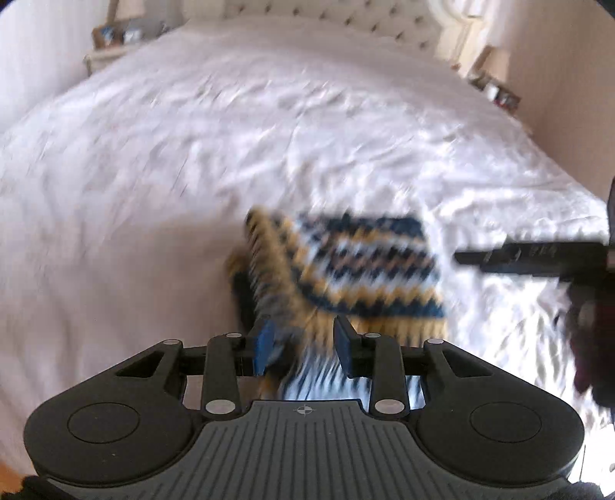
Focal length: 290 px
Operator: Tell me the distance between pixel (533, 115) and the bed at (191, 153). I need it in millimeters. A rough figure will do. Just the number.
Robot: 2354
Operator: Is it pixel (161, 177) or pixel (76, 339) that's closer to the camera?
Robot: pixel (76, 339)
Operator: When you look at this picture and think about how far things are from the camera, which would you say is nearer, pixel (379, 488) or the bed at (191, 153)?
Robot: pixel (379, 488)
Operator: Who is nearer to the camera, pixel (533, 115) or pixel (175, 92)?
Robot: pixel (175, 92)
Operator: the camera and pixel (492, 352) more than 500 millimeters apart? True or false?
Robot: false
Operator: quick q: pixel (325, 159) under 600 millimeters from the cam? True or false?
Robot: true
